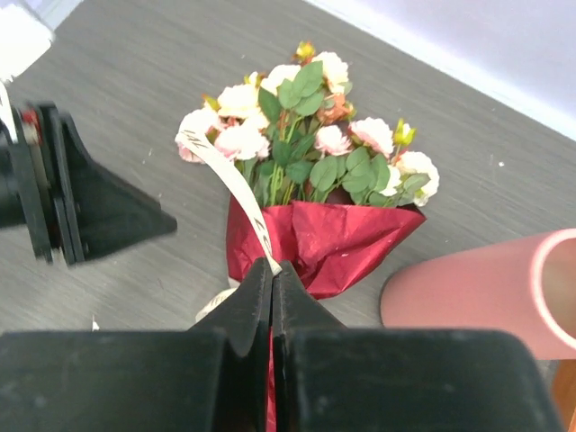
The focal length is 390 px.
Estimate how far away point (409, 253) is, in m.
0.547
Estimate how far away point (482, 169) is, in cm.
59.5
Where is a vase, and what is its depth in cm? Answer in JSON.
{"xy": [552, 287], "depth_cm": 34.1}
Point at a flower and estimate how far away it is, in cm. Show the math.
Position in the image: (372, 130)
Edges: (358, 120), (394, 146)
Size in the image = √((394 − 358)² + (146 − 120)²) = 44 px
True size ≈ 6.1 cm
Distance from the camera = focal length × true size / size in the image = 390 × 6.1 / 44 = 54.1 cm
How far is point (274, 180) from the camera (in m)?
0.508
